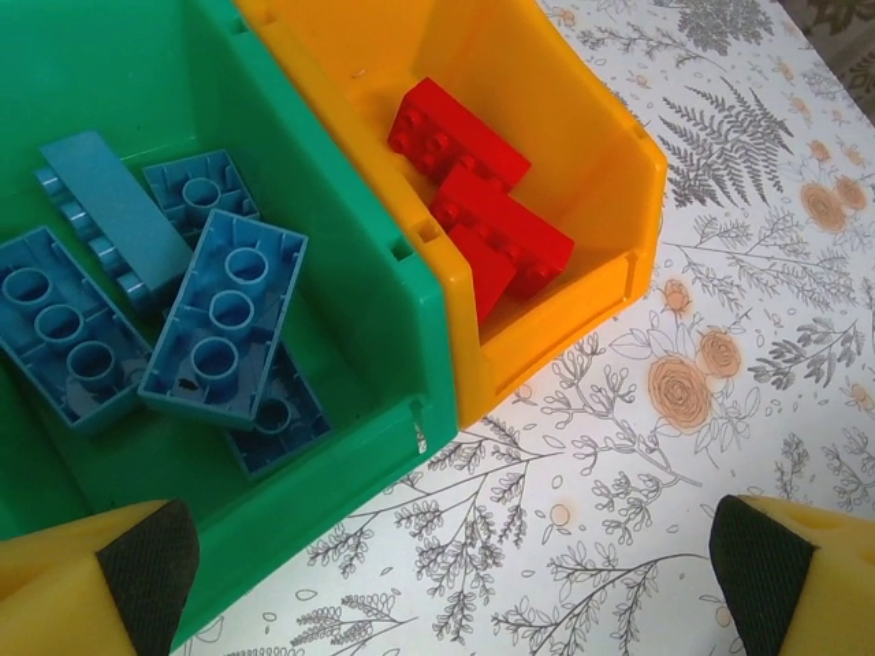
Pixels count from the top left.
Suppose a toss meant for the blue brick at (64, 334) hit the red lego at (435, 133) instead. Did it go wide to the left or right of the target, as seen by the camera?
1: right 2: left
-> 1
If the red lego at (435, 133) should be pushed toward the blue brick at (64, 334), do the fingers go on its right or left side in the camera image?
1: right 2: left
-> 1
